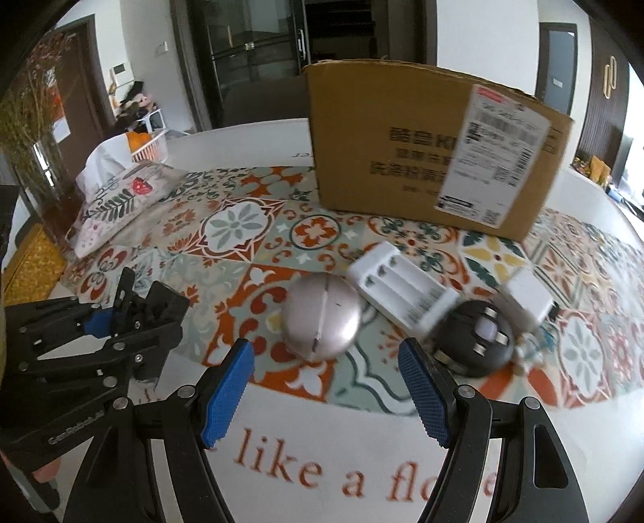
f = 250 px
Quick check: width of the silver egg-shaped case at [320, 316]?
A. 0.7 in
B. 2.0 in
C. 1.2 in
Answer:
B. 2.0 in
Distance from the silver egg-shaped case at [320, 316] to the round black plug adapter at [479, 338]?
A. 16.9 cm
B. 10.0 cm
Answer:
B. 10.0 cm
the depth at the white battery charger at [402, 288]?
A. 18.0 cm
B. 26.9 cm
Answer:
A. 18.0 cm
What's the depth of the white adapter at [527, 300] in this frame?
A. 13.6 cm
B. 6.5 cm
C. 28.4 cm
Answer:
A. 13.6 cm
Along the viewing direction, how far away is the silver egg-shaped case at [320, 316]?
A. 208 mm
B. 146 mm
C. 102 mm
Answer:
B. 146 mm
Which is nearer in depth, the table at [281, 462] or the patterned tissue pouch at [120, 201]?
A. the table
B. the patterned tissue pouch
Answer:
A. the table
